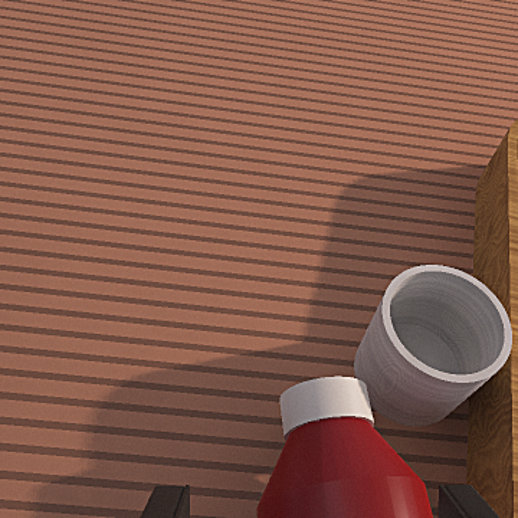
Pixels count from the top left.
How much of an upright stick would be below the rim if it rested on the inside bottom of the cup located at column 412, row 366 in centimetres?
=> 3.8
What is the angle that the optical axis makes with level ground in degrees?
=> 54
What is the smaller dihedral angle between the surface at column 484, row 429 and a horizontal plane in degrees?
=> 90
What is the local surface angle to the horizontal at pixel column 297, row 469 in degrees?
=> 52
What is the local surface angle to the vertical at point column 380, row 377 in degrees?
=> 1
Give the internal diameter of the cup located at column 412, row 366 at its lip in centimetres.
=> 4.1
